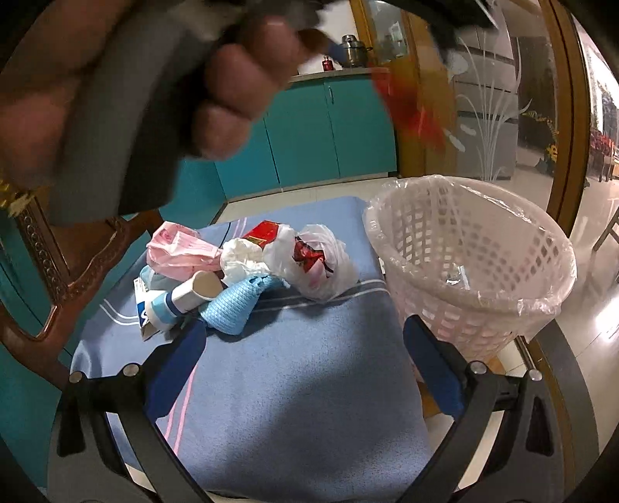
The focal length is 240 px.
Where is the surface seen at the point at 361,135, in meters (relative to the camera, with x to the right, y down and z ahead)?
(0.359, -0.761, 1.410)

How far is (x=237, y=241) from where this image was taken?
24.5 centimetres

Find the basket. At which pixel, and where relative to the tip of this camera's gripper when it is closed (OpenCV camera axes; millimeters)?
[472, 263], offset (290, -15, 215)

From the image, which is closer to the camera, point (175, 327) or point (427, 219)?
point (175, 327)

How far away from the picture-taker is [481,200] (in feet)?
0.94

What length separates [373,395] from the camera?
0.15m

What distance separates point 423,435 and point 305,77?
5.249 feet

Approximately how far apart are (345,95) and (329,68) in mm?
509

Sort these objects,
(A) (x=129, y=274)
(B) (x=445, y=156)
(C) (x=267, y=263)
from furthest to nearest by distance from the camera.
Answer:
1. (B) (x=445, y=156)
2. (A) (x=129, y=274)
3. (C) (x=267, y=263)

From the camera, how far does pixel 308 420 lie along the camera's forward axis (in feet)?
0.48

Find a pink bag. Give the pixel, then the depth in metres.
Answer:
(182, 250), 0.242 metres

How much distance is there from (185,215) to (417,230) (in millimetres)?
1165

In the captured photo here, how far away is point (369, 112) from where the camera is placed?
131.0cm

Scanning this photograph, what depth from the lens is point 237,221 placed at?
0.45 metres

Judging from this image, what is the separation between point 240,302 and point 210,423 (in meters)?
0.12

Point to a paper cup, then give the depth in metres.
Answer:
(190, 296), 0.213 metres

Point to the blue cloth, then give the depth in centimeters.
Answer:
(294,406), 15.9 centimeters

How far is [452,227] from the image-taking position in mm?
348

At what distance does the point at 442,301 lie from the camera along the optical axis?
181mm

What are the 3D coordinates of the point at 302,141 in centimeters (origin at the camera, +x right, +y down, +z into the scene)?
(-2.4, -72.0, 144.2)

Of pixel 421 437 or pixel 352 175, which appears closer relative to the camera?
pixel 421 437
